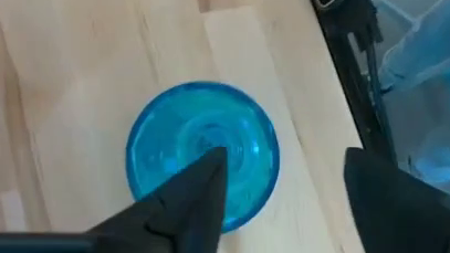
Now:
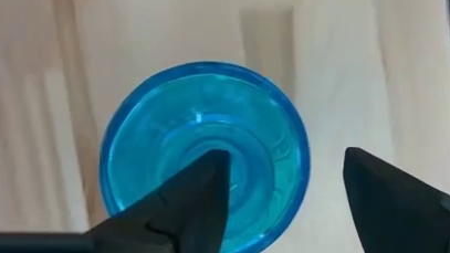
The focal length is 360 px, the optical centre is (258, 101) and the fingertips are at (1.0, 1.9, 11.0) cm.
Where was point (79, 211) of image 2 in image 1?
out of view
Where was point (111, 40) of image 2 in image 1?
[62, 156]
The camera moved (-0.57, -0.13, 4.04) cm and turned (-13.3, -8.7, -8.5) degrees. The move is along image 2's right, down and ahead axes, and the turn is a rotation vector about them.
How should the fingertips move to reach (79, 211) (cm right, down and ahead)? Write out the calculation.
Match in image 1: out of view, so can't triangulate
Depth: about 17.9 cm
Right of the camera: about -9.0 cm
Down from the camera: about 5.6 cm
From the fingertips = (right, down, depth) - fingertips = (-9.0, 5.6, 17.9) - (1.0, 1.9, 11.0) = (-10.0, 3.7, 6.9) cm
Between the fingers? no
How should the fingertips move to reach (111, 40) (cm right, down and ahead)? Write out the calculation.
Match in image 1: (62, 156)
Lens distortion: small
Corrected for the turn = (62, 156) rotated by (13.3, 8.7, 8.5) degrees = (128, 47)
Parallax in x = 128 - 111 = 17 px
Pixels from centre = 128 - 258 = -130 px
Depth = (focal length * move right - pixels from centre * move ahead) / parallax = (360 * (-0.57) - (-130) * 4.04) / 17 = (-205.2 - (-525.2)) / 17 = 320 / 17 = 18.8 cm
Right of the camera = (x - centre x) * depth / focal length = (111 - 258) * 18.8 / 360 = -7.7 cm
Down from the camera = (y - centre y) * depth / focal length = (40 - 101) * 18.8 / 360 = -3.2 cm
From the fingertips = (right, down, depth) - fingertips = (-7.7, -3.2, 18.8) - (1.0, 1.9, 11.0) = (-8.7, -5.1, 7.8) cm
Between the fingers? no
